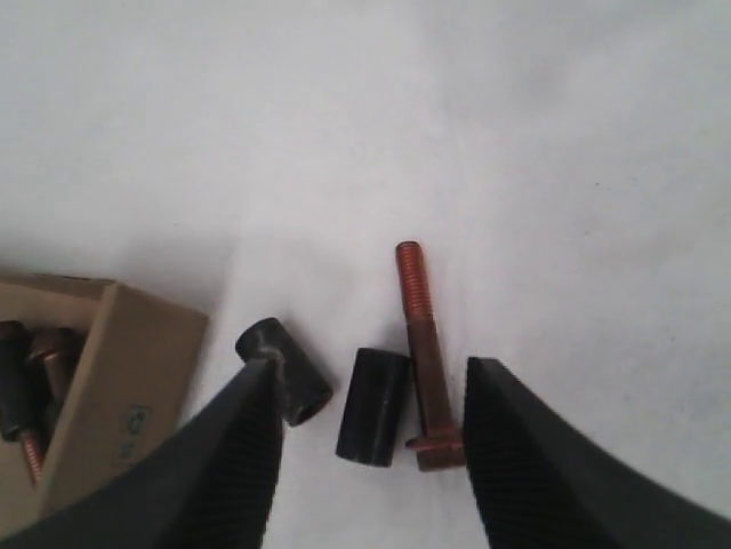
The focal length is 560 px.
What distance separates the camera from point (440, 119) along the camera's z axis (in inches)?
8.71

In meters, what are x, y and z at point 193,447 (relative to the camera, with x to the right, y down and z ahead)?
(-0.025, 0.028, 0.082)

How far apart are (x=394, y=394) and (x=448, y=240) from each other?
5.9cm

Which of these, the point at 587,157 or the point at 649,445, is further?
the point at 587,157

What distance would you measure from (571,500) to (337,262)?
5.99 inches

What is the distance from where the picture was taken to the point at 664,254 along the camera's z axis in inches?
7.37

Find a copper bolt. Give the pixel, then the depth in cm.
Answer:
[425,356], 18.6 cm

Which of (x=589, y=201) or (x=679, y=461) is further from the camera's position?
(x=589, y=201)

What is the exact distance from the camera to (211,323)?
218 millimetres

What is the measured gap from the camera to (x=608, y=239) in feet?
0.632

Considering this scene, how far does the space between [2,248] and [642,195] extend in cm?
26.3

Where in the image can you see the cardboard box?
(131, 390)

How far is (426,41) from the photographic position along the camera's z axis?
23.4cm

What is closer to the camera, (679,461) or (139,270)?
(679,461)

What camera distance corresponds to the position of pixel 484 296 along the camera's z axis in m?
0.197

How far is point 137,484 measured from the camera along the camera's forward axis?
0.072 meters

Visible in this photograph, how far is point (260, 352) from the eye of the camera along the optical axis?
19.4cm

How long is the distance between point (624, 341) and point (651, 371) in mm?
12

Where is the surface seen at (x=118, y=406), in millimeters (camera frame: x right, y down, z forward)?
(-76, 48, 174)

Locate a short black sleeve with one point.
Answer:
(376, 405)
